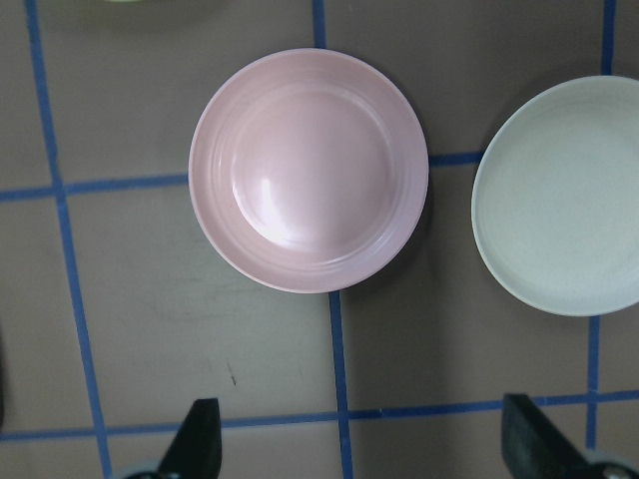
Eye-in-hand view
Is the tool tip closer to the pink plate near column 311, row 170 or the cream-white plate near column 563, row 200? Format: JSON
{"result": "pink plate"}
